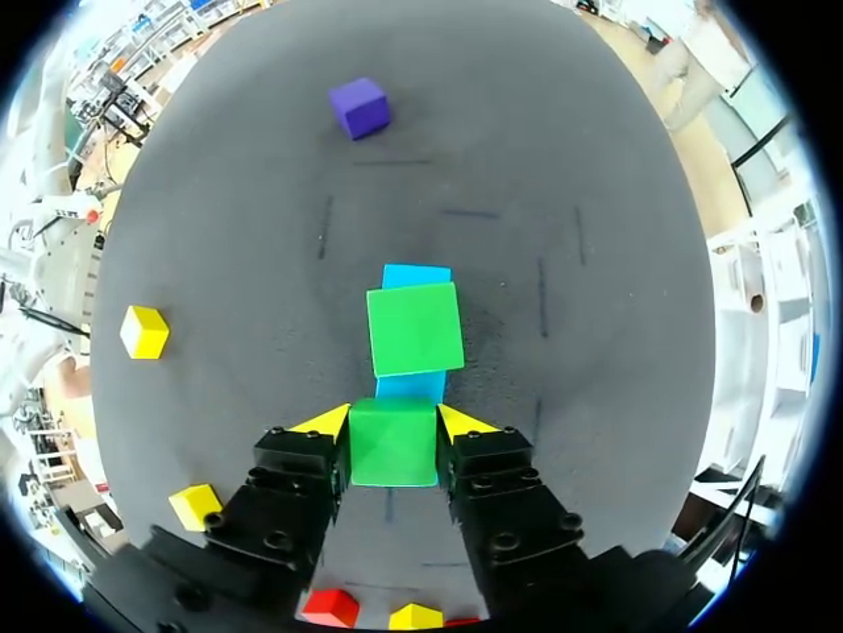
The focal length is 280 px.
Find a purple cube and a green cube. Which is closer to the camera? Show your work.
Purple cube: pixel (358, 102), depth: about 14.2 cm
Green cube: pixel (414, 319), depth: about 9.3 cm
Compare the depths: 9.3 < 14.2
Closer to the camera: green cube
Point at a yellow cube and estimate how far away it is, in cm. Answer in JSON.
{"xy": [200, 493], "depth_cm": 12.7}
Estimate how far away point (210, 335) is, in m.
0.16
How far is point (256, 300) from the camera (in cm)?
15.8
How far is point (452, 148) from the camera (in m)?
0.16
